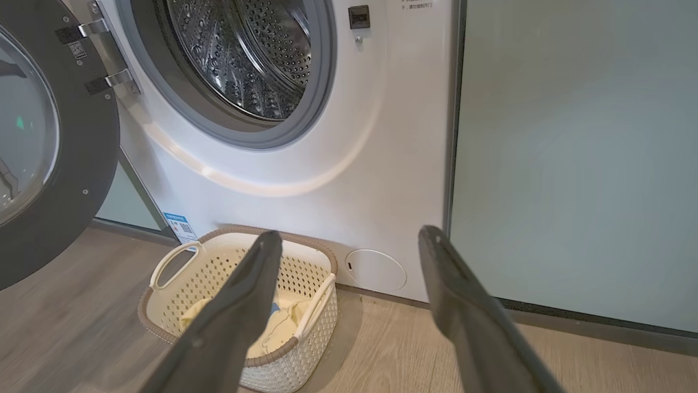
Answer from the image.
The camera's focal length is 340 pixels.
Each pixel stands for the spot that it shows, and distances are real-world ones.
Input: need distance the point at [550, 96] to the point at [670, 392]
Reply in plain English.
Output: The segment joining the point at [550, 96] and the point at [670, 392] has a length of 495 mm.
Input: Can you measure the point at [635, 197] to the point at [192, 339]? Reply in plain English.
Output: In the real scene, the point at [635, 197] and the point at [192, 339] are separated by 454 mm, point to point.
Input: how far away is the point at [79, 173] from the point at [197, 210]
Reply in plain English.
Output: Measured in 3D, the distance from the point at [197, 210] to the point at [79, 173] is 218 mm.
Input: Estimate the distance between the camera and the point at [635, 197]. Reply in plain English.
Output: The point at [635, 197] sits 358 mm from the camera.
